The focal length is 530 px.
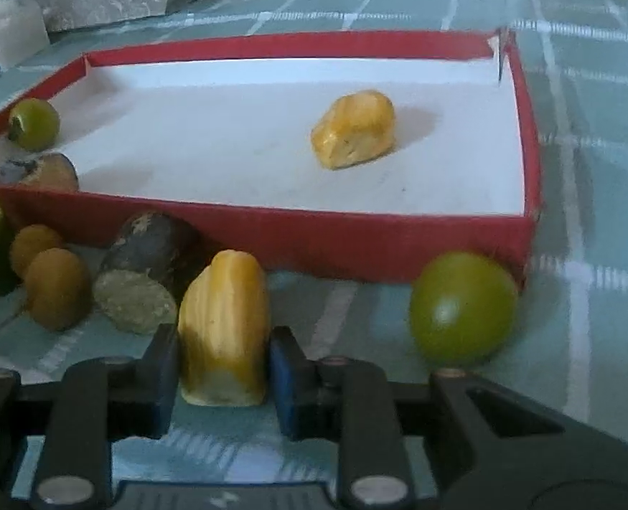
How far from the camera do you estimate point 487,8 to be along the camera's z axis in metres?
0.470

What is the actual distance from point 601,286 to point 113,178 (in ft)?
0.816

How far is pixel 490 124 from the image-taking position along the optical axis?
0.279 m

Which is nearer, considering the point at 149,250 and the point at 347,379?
the point at 347,379

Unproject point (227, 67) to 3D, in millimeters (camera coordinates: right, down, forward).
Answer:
(-59, -133, 359)

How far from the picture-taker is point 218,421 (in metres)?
0.159

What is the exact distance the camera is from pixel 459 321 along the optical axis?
154 millimetres

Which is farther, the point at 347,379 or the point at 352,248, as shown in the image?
the point at 352,248

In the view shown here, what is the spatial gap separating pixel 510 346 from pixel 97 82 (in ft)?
1.189

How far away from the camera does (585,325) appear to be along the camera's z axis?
17.4cm

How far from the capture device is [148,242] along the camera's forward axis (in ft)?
0.600

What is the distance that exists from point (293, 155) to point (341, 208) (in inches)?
2.15

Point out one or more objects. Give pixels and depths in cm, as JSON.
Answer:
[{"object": "red tray", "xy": [260, 221], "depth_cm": 19.0}, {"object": "green round fruit", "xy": [461, 307], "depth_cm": 15.4}]

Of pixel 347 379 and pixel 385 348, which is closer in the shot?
pixel 347 379

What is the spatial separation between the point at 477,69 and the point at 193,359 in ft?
0.882

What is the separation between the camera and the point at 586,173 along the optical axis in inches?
9.59

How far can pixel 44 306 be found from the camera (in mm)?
183

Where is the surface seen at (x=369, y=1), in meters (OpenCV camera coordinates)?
(0.066, -0.259, 0.512)
